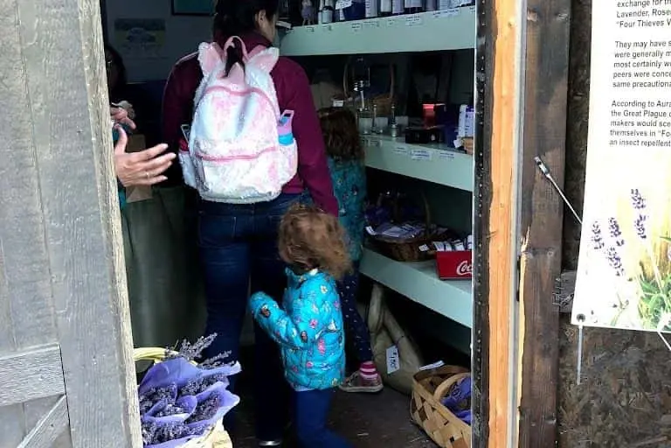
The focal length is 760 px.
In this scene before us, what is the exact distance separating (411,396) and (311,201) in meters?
1.21

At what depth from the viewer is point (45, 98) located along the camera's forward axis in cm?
147

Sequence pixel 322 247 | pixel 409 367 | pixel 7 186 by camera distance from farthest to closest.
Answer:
pixel 409 367
pixel 322 247
pixel 7 186

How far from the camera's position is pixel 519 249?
189 centimetres

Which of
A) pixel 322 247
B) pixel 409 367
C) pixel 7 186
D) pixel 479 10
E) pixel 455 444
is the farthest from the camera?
pixel 409 367

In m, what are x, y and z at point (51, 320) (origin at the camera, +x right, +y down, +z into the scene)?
(-0.58, 0.20, 1.55)

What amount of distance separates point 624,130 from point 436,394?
1.65 metres

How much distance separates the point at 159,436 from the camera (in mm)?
1828

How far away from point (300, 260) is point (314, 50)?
1.65 m

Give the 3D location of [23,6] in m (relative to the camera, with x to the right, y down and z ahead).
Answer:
(-0.59, -0.41, 1.42)

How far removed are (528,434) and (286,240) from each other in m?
0.98

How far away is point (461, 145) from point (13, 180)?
6.22 ft

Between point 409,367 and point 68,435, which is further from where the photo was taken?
point 409,367

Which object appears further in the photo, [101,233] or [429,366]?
[429,366]

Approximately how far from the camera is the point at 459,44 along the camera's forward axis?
109 inches

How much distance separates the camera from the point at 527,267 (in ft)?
6.16

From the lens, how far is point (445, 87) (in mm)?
3752

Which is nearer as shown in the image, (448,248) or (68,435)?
(68,435)

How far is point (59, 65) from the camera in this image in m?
1.46

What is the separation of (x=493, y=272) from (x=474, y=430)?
486 mm

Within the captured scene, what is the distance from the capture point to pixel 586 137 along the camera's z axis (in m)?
1.80

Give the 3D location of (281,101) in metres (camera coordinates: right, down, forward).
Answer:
(-0.19, -0.43, 2.65)

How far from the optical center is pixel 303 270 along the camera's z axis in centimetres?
252
